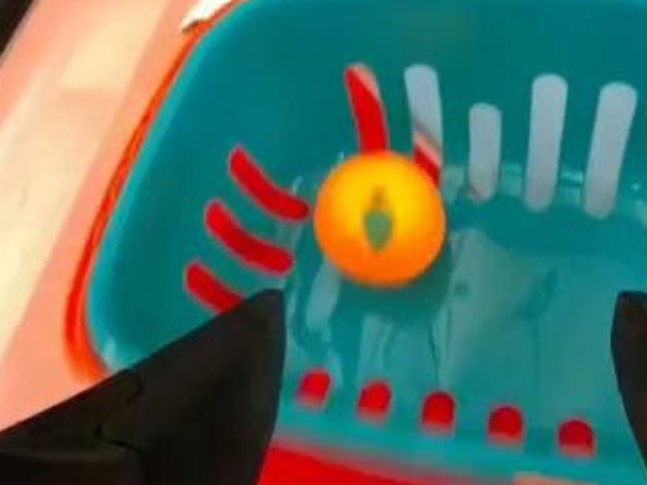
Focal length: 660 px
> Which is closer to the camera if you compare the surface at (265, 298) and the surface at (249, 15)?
the surface at (265, 298)
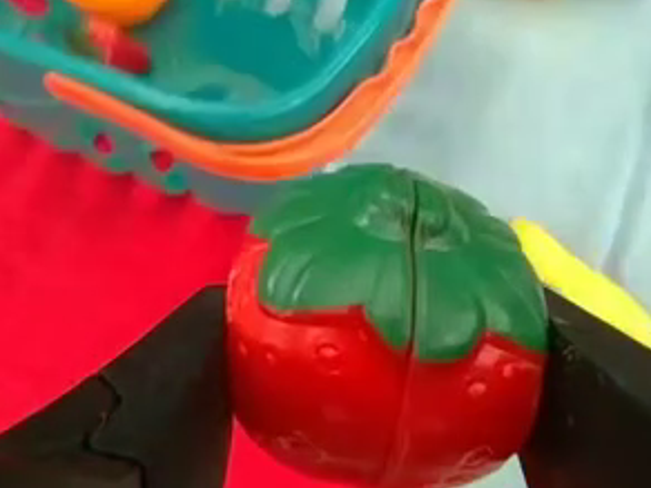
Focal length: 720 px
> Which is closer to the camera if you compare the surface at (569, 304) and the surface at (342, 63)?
the surface at (569, 304)
